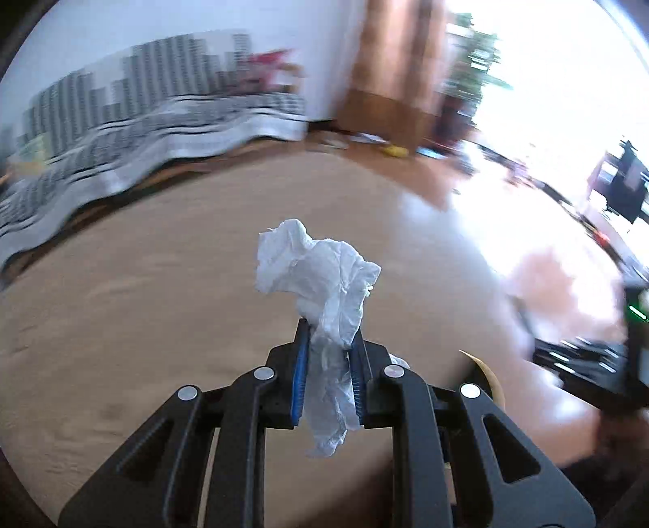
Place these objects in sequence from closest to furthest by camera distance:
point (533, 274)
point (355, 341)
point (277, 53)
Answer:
1. point (355, 341)
2. point (277, 53)
3. point (533, 274)

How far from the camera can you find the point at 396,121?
5.734 ft

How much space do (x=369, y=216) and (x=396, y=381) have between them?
35.3 cm

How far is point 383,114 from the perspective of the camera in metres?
1.831

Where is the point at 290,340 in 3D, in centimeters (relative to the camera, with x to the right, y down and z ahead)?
(-3.4, 7.6, 24.1)

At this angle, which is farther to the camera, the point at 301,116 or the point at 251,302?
the point at 301,116

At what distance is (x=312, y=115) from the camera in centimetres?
191.2

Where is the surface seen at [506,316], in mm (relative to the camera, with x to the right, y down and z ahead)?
(259, 75, 282)

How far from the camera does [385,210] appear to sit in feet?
1.375

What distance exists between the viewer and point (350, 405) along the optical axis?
10.5 centimetres

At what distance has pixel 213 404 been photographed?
0.067 metres

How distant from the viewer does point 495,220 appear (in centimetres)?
135.2

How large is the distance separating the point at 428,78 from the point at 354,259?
200.5 centimetres

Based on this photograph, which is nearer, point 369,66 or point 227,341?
point 227,341

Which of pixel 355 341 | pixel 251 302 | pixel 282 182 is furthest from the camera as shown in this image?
pixel 282 182

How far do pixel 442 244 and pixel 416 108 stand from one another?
1.728m

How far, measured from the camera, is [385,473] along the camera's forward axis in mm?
154

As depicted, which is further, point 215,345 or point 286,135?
point 286,135

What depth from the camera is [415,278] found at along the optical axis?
314 mm

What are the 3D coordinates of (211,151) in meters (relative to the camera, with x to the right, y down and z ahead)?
(-0.455, -0.449, 0.857)

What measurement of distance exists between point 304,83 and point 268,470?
221.7cm

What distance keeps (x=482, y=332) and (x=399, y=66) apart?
209.1 cm

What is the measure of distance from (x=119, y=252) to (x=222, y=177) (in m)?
0.250
